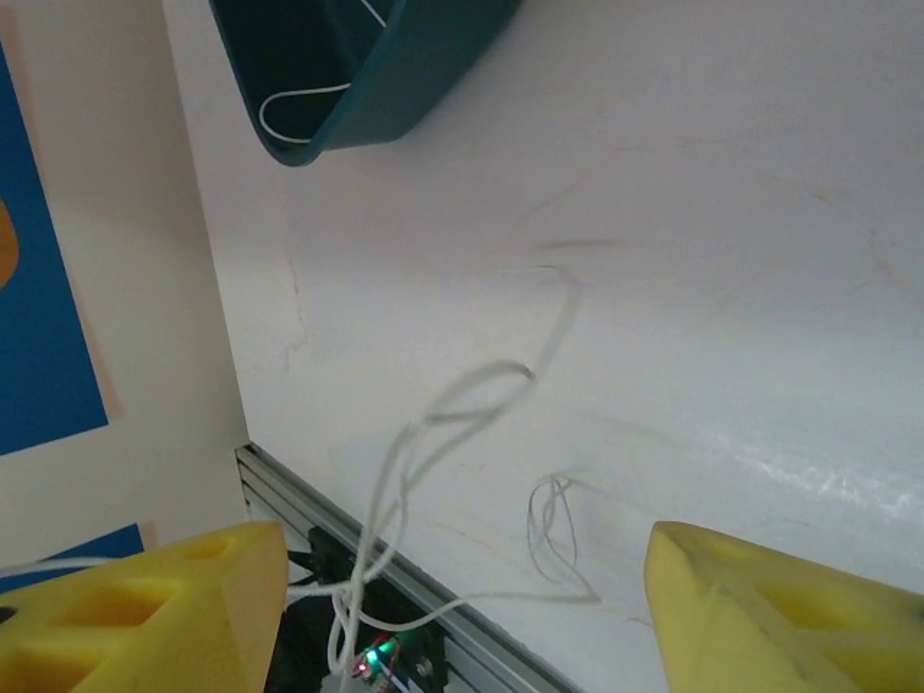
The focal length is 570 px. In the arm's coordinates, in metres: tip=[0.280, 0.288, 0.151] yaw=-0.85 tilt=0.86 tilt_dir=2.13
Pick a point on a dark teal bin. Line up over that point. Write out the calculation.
Dark teal bin: at (283, 44)
Where the gripper would land: (796, 357)
Error right in the image ≈ -0.261 m
Error up in the image ≈ 0.113 m
Image right, in the arm's axes = (cos(yaw), sin(yaw)) = (cos(-0.85), sin(-0.85)) = (0.660, -0.751)
Image up, in the arm's axes = (-sin(yaw), cos(yaw)) = (0.751, 0.660)
Move = error right × image right + error up × image up = -0.261 × (0.660, -0.751) + 0.113 × (0.751, 0.660) = (-0.087, 0.271) m
New position = tip + move = (0.280, 0.288) + (-0.087, 0.271) = (0.193, 0.559) m
Length of the move = √((-0.087)² + 0.271²) = 0.285 m
Lined up already (within 0.02 m)? 0.285 ≥ 0.02, so no
